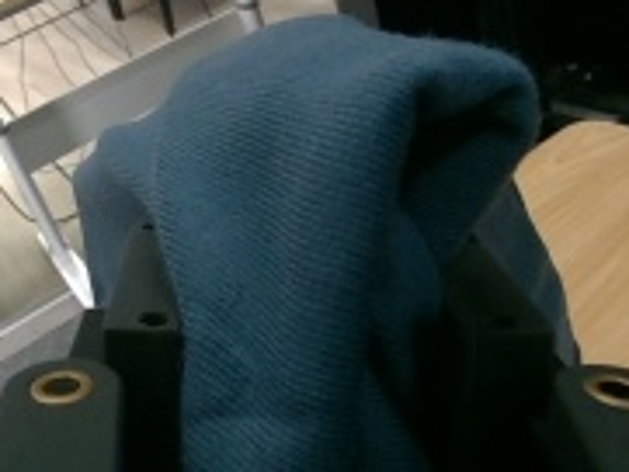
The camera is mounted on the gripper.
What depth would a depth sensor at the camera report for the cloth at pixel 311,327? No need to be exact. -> 7 cm
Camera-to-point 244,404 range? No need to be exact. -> 7 cm
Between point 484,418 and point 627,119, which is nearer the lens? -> point 484,418
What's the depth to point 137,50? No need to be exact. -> 299 cm
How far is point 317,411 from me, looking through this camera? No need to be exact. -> 7 cm
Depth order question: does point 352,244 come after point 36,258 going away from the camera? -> nope
